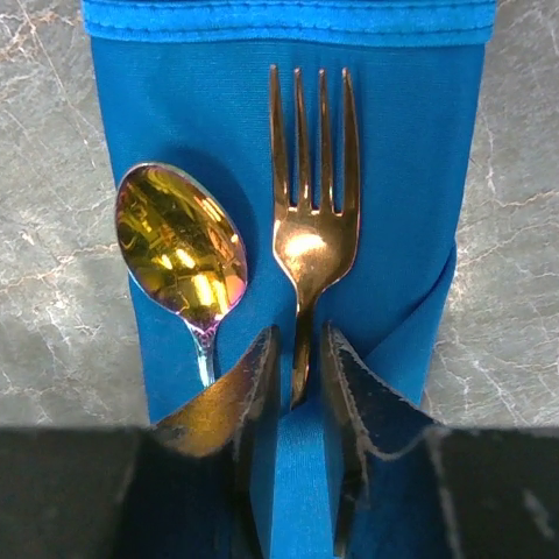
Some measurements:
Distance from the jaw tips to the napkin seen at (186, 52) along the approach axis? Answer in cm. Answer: The axial distance from the jaws to the napkin is 4.4 centimeters.
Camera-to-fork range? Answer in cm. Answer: The z-distance from the camera to the fork is 13.7 centimeters.
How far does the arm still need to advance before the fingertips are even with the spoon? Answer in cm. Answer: In the gripper's forward direction, the gap from the tips to the spoon measures 1.1 centimeters.
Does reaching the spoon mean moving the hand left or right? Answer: Relative to the end effector, the spoon falls on the left.
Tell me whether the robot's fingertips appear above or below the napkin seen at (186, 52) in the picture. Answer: In the picture, the robot's fingertips are below the napkin seen at (186, 52).
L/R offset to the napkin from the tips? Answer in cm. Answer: The arm's lateral step to align the jaws with the napkin is 2.9 centimeters to the left.
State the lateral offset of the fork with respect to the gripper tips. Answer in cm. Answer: Measured sideways from the fingers, the position of the fork is 0.5 centimeters to the right.
